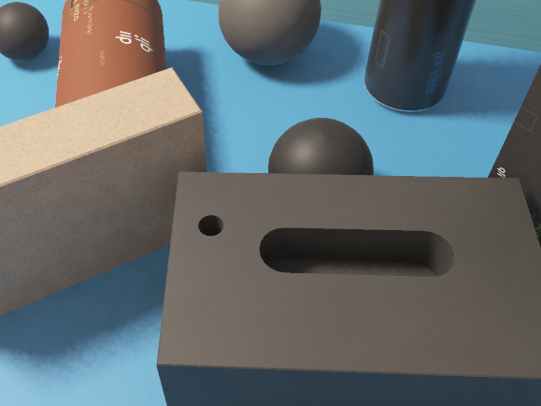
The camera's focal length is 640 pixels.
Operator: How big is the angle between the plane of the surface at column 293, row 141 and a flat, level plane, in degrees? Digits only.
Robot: 35
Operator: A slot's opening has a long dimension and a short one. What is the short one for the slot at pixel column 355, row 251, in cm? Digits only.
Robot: 2.2
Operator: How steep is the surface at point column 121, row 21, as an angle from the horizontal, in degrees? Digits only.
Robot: 17
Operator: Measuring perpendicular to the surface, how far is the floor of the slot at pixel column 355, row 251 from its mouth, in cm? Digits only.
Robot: 2.5
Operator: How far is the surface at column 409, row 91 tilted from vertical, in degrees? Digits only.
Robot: 0
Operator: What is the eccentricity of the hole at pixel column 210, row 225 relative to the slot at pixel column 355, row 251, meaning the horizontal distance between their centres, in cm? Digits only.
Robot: 6.1
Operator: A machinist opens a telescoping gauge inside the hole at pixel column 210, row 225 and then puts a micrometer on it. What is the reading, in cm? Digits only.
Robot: 1.1
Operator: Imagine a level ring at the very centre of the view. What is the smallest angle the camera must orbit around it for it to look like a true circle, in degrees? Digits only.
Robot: 37
